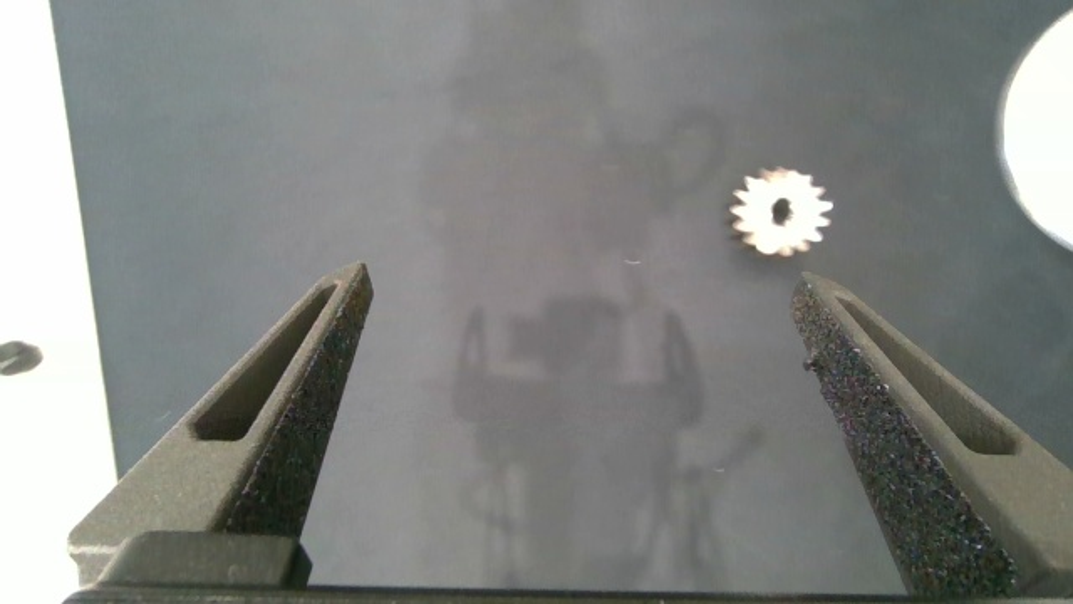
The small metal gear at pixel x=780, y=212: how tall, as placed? 24 mm
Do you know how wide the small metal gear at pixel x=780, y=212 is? 44 mm
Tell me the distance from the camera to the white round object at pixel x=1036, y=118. 272 mm
